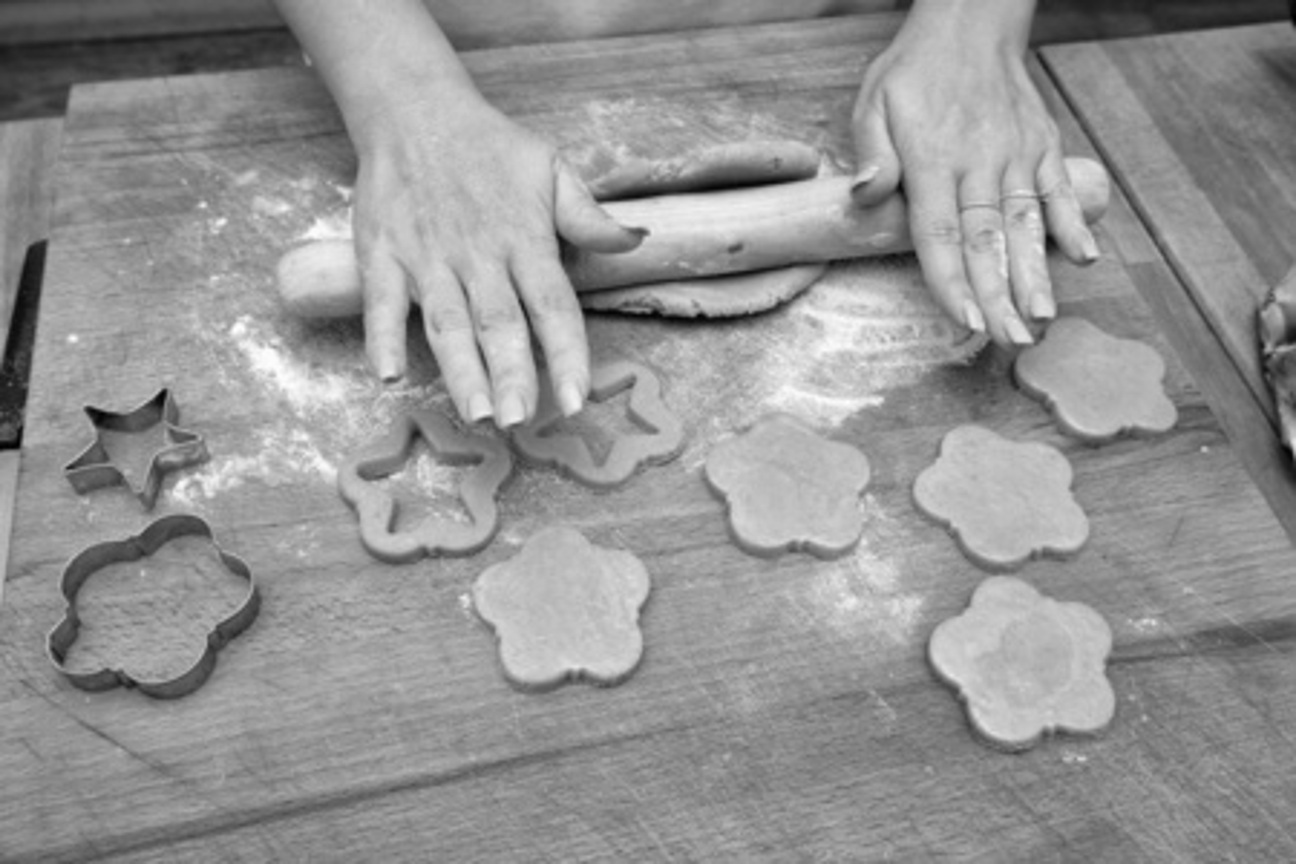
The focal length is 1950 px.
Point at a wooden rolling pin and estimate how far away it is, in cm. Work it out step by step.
Position in the image: (686, 240)
Edge pixels: (283, 286), (1107, 188)
Span in pixels = sqrt((1107 - 283)**2 + (286 - 188)**2) = 830 px
Physical span ~ 37.0 cm
Distance from the camera = focal length * physical span / span in pixels = 1950 * 37.0 / 830 = 86.9 cm
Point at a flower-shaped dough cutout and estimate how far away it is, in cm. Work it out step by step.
Position in the image: (565, 612)
Edge pixels: (473, 600), (637, 620)
Span in pixels = sqrt((637 - 473)**2 + (620 - 600)**2) = 165 px
Physical span ~ 6.5 cm
Distance from the camera = focal length * physical span / span in pixels = 1950 * 6.5 / 165 = 76.8 cm
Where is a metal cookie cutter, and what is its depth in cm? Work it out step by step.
Position in the image: (128, 557)
Edge pixels: (50, 652), (246, 565)
Span in pixels = sqrt((246 - 50)**2 + (652 - 565)**2) = 214 px
Physical span ~ 8.6 cm
Distance from the camera = focal length * physical span / span in pixels = 1950 * 8.6 / 214 = 78.4 cm
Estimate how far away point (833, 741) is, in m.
0.744
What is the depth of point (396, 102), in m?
0.880
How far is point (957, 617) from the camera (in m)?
0.772
